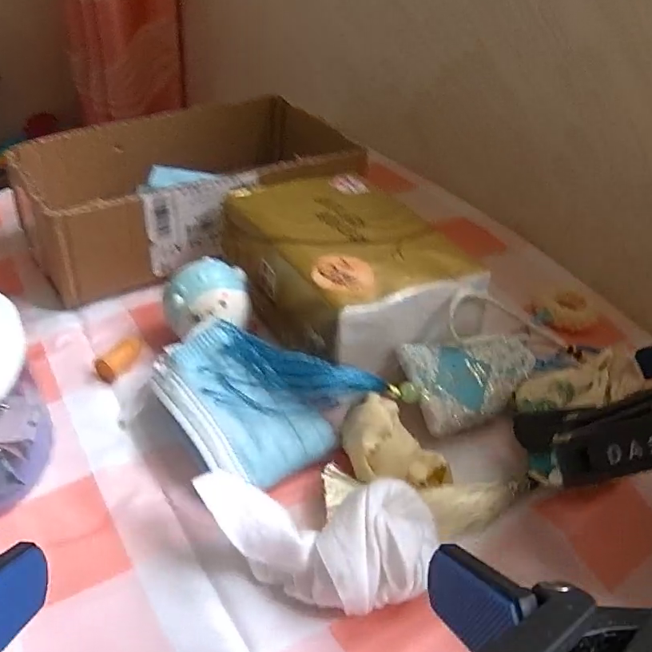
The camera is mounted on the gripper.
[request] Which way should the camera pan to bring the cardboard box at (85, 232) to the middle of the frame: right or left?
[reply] left
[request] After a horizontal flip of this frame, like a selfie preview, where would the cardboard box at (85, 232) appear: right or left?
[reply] right
